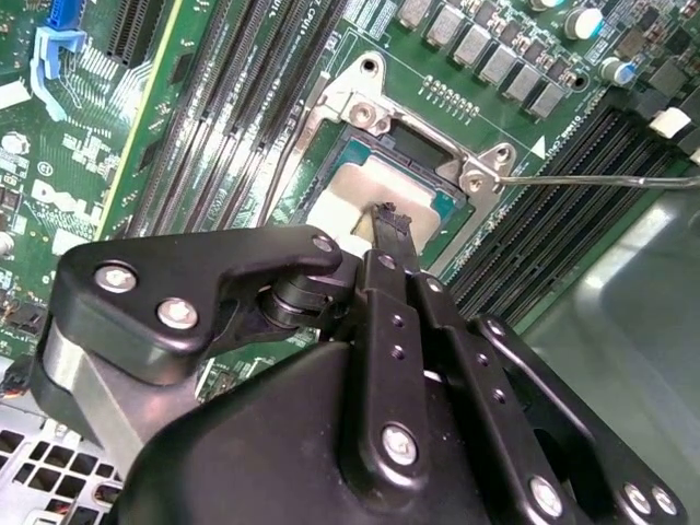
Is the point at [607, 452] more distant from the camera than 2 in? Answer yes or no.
Yes
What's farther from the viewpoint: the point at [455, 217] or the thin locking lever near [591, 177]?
The point at [455, 217]
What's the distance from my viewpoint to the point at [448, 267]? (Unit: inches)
Around 6.9 in
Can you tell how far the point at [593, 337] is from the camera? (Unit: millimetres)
Around 166 mm
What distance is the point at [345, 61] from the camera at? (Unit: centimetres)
Around 13.6 cm
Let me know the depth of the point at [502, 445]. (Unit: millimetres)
Around 72 mm
